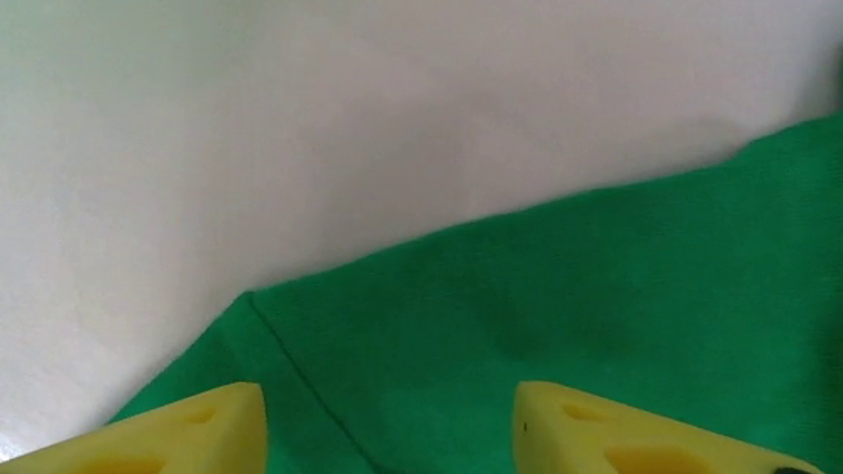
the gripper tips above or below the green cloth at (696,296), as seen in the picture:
below
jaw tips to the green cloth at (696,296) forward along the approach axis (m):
0.016
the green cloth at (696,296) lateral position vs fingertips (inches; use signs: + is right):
+2.1
